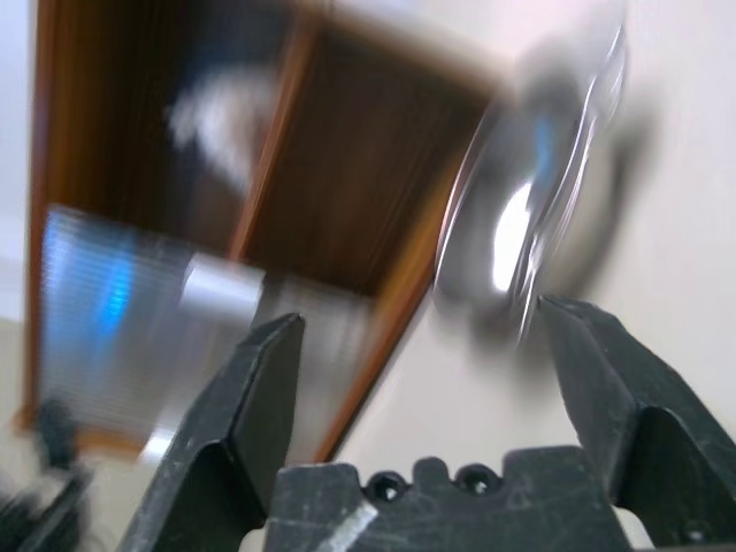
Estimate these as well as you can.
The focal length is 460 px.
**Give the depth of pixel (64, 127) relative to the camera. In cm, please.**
approximately 34 centimetres

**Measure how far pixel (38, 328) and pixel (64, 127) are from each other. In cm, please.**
approximately 19 centimetres

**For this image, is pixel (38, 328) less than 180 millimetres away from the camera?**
nope

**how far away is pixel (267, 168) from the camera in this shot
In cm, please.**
approximately 38 centimetres

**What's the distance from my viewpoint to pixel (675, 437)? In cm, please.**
approximately 7 centimetres

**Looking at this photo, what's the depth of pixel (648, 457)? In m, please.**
approximately 0.07 metres

